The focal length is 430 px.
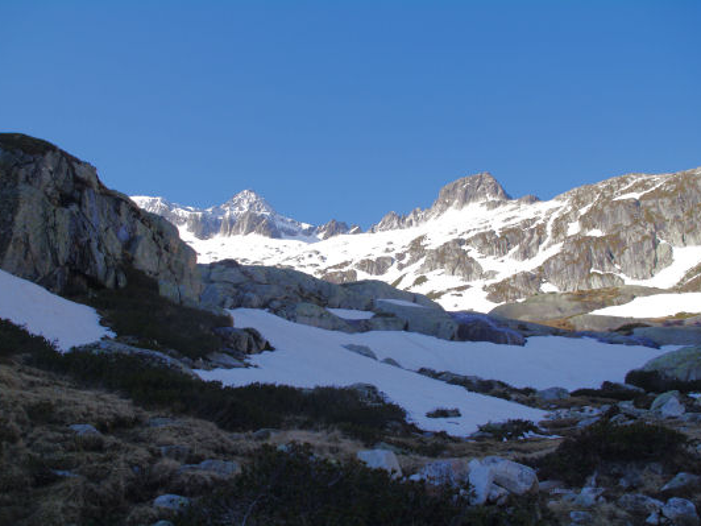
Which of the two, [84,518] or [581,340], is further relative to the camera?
[581,340]

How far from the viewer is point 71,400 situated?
6708 mm

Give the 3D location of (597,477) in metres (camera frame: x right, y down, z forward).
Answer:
(3.27, 2.85, 5.80)

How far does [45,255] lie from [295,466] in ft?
59.1

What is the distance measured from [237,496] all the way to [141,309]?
16356 mm

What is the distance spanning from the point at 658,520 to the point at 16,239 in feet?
67.9

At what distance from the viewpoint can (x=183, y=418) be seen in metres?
7.59

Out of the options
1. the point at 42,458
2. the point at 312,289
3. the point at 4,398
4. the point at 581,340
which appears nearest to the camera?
the point at 42,458

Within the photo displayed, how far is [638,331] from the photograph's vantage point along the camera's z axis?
47.9m

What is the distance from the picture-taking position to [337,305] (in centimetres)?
5239

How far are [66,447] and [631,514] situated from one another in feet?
20.6

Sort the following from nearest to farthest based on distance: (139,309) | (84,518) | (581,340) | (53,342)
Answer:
(84,518), (53,342), (139,309), (581,340)

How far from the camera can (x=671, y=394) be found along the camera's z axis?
15.8m

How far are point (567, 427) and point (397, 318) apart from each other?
32609mm

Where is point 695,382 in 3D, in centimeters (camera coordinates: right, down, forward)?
(1733, 605, 2209)

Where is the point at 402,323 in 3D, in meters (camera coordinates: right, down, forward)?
(5.45, 6.41, 45.75)

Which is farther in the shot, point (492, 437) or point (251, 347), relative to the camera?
point (251, 347)

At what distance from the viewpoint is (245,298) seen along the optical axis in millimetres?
39351

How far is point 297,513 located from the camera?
351cm

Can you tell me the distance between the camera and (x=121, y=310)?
1711 cm

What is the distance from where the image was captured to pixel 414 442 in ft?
33.4

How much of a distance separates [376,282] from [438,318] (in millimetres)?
19884

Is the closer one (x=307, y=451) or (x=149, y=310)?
(x=307, y=451)
